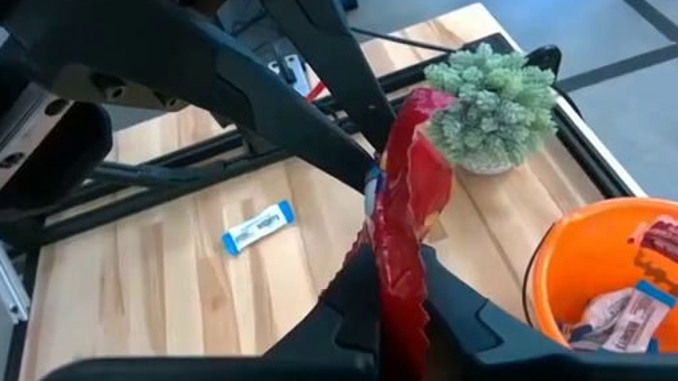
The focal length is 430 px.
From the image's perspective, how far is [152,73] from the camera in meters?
0.094

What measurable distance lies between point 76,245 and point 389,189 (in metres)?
0.678

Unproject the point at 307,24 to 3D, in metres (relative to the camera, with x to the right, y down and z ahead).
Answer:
(-0.007, -0.035, 0.092)

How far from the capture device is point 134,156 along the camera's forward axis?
709 mm

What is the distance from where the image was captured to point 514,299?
1.482 feet

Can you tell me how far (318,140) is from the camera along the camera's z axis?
0.331 ft

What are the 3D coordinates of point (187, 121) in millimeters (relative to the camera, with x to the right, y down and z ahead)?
(-248, -113, 726)

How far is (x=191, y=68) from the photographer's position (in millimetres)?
95

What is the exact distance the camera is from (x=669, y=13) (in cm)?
179.3

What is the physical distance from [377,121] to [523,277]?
427 mm

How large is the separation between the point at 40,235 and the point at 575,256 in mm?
694

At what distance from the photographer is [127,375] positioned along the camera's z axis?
35 mm

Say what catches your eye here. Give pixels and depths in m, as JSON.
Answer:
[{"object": "small green plant", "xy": [486, 103], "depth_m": 0.439}, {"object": "orange bucket", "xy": [627, 291], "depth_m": 0.394}]

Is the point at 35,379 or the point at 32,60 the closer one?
the point at 32,60

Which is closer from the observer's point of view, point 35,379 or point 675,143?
point 35,379

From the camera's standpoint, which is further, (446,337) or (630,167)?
(630,167)

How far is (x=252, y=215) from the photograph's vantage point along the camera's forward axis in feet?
1.947

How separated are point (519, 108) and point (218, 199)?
1.354ft
